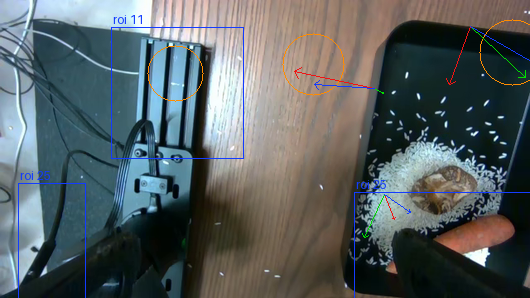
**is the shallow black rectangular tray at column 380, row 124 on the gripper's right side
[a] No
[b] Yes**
[b] Yes

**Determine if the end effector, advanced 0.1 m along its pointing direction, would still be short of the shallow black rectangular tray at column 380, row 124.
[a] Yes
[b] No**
[a] Yes

